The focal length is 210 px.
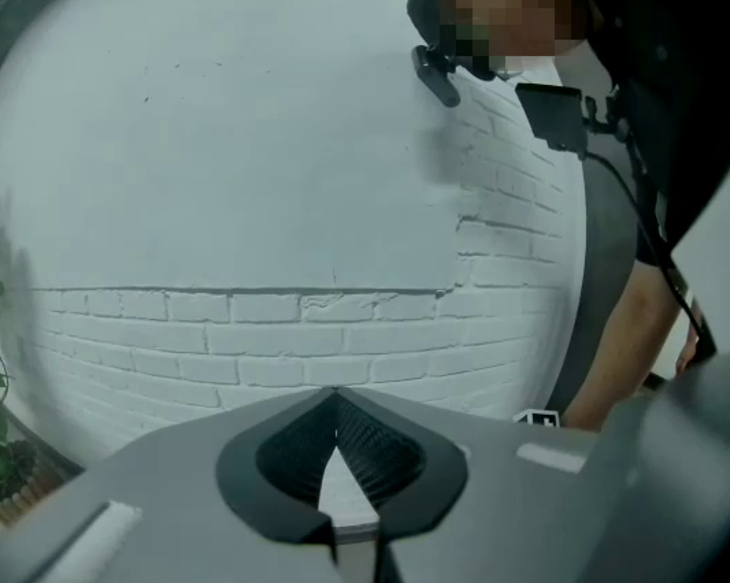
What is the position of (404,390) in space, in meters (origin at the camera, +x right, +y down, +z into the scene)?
(0.082, 0.198, 0.391)

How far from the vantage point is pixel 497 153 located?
0.337 meters

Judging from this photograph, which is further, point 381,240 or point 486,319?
point 486,319

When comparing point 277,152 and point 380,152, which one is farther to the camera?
point 380,152

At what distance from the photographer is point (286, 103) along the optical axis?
0.238 m

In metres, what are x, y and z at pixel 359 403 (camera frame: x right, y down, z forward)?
(-0.002, 0.051, 0.088)

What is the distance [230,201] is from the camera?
0.831 ft

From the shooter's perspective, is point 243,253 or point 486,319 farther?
point 486,319

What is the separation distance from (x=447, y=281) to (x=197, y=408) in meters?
0.548

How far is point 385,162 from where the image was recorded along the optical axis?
0.291 m

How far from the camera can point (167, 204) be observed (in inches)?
8.98

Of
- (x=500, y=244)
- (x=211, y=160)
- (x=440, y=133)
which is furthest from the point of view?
(x=500, y=244)

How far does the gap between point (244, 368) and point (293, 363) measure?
9.0 cm

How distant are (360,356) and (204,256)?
1.000ft

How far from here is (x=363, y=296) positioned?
33.0cm

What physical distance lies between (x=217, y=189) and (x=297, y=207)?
0.129 meters

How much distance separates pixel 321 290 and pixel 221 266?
0.160 m

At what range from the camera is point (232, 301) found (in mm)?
286

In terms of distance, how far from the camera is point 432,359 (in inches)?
15.29

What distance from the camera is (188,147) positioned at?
0.711 feet

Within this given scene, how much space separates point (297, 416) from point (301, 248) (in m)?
0.256

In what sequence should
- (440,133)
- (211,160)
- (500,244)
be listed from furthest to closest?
(500,244) > (440,133) > (211,160)

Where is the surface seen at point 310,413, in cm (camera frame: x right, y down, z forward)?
(-2.3, 5.3, 7.9)
